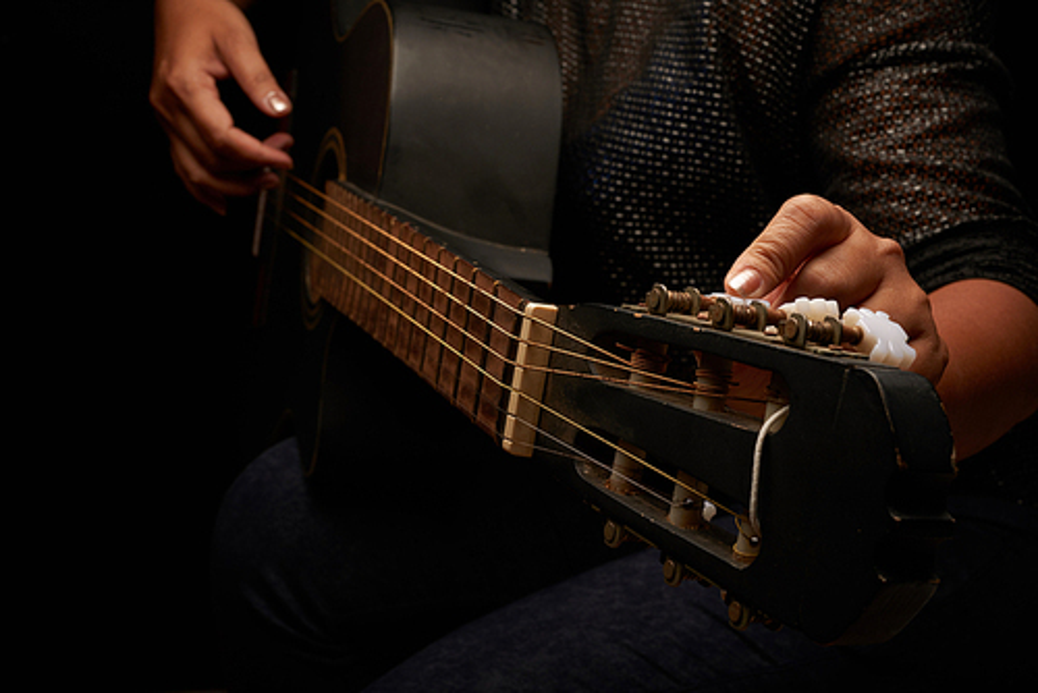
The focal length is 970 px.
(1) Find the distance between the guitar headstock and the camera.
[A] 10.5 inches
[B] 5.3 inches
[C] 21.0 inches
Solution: A
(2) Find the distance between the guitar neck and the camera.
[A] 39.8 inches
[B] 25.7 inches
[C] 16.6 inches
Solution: C
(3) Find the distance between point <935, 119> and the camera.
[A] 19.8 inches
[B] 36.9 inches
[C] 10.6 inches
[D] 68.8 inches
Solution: A
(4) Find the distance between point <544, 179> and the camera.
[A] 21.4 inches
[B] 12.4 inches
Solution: A
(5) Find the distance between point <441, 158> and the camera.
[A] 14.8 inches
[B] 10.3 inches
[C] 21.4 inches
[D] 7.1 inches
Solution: C
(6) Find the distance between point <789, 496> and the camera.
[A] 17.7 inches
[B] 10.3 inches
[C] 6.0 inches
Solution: B
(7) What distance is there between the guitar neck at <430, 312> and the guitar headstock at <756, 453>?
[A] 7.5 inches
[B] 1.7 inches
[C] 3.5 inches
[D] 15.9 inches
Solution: A
